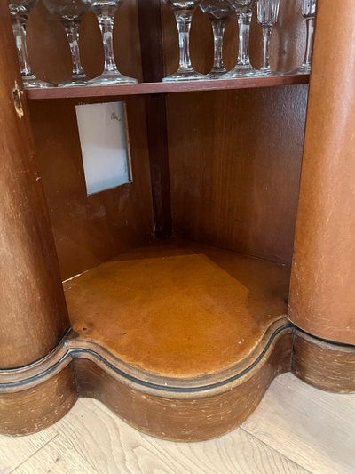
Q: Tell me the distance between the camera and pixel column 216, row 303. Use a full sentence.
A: The camera sees pixel column 216, row 303 at a depth of 91.0 cm.
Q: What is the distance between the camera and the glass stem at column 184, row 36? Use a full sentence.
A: From where the picture was taken, the glass stem at column 184, row 36 is about 86.6 cm away.
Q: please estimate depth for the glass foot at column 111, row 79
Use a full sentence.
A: The glass foot at column 111, row 79 appears at a camera distance of 84.1 cm.
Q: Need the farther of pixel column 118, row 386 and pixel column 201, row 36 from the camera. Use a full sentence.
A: Given pixel column 118, row 386 and pixel column 201, row 36, the farther one from the lens is pixel column 201, row 36.
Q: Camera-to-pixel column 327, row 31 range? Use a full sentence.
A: From the lens, pixel column 327, row 31 is about 70.9 cm away.
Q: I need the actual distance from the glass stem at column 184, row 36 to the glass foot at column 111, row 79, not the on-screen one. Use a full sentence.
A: The glass foot at column 111, row 79 lies at a distance from the glass stem at column 184, row 36 of about 12.1 cm.
